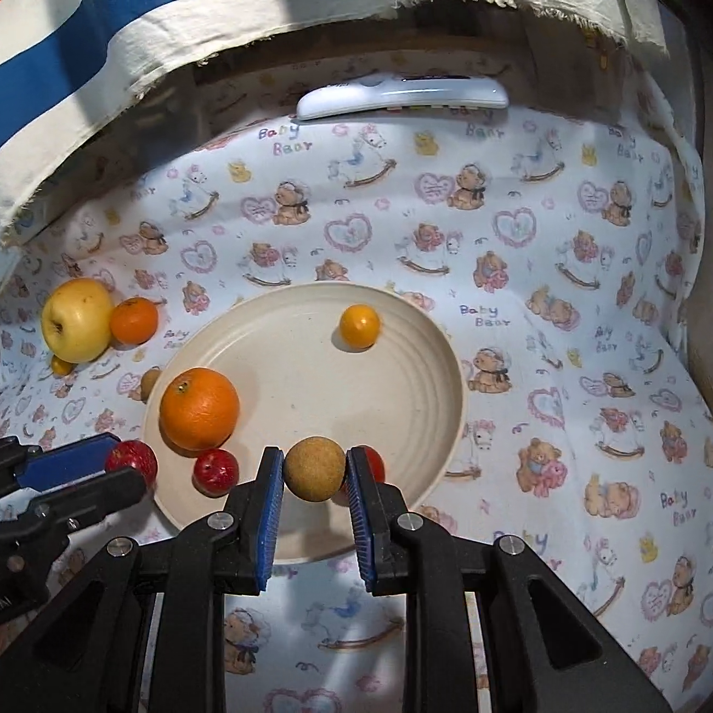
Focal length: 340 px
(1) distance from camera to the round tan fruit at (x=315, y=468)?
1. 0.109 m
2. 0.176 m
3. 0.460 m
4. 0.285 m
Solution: 1.
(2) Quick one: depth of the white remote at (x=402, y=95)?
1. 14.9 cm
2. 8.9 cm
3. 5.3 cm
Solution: 1.
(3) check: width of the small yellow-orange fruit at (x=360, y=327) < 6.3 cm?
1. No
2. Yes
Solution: 2.
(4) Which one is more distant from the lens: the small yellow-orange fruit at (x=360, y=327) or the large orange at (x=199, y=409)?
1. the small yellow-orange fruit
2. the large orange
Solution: 1.
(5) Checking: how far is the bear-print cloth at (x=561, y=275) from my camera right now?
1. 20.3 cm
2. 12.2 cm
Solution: 1.
